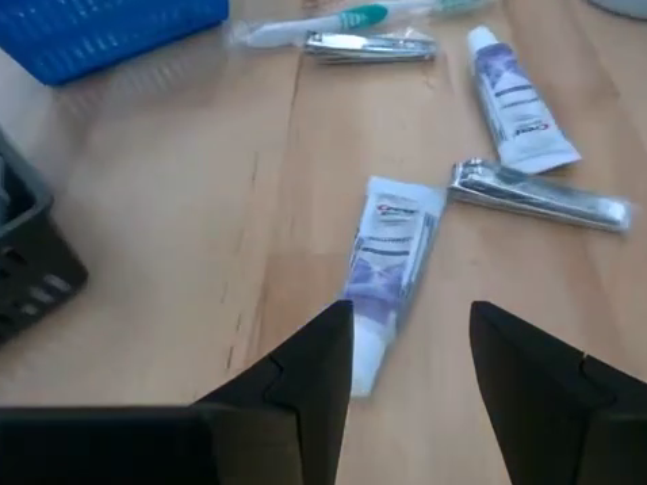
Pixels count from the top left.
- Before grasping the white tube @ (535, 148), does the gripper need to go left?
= No.
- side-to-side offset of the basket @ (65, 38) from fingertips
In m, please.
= left: 0.190
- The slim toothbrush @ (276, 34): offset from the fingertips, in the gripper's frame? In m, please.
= left: 0.073, up: 0.088, forward: 0.212
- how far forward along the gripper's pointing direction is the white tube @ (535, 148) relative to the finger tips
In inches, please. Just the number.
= 4.6
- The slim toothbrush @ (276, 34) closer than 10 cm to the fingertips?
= No.
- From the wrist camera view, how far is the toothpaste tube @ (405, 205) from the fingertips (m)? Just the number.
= 0.094
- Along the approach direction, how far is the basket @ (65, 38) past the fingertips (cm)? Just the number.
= 18.0
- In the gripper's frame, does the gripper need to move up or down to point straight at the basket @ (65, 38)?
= up
